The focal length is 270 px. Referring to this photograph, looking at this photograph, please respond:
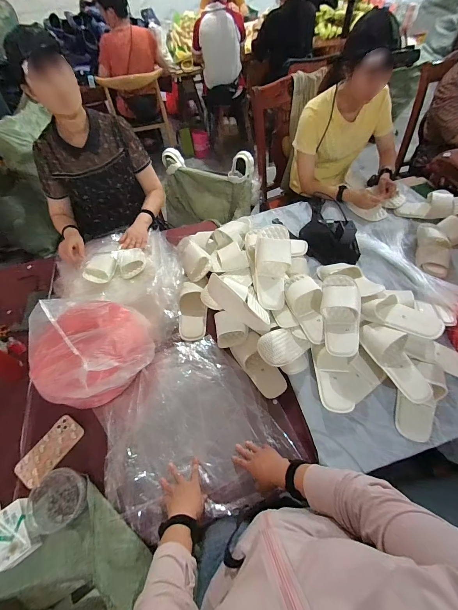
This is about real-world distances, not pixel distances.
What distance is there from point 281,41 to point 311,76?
0.93 meters

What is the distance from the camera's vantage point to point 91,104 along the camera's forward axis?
80.01 inches

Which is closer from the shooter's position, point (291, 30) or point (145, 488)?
point (145, 488)

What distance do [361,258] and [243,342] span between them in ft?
1.70

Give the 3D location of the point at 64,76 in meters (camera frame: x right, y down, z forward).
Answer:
(-0.504, -0.701, 0.833)

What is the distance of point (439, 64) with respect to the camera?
1.14m

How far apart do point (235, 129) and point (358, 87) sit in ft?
4.88

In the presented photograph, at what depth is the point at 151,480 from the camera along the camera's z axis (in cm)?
64.8

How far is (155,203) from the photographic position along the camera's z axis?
113.3cm

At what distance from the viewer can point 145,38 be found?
5.559 ft

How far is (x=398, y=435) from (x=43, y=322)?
0.95m

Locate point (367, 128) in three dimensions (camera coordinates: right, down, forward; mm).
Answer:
(548, -698, 1074)

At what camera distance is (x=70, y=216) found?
44.34 inches

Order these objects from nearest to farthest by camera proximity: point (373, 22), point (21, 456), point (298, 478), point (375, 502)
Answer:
point (375, 502) < point (298, 478) < point (21, 456) < point (373, 22)

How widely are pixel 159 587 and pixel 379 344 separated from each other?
0.65m

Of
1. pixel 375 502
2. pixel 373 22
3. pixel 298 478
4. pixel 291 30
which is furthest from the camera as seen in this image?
pixel 291 30

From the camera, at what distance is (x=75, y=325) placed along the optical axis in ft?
2.37

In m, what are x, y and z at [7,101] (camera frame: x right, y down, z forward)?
(-1.513, -1.391, 1.859)

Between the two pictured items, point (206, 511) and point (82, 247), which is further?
point (82, 247)

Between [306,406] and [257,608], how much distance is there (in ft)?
1.68

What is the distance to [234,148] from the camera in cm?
228.9

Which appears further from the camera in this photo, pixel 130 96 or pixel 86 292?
pixel 130 96

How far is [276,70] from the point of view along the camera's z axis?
1.83m
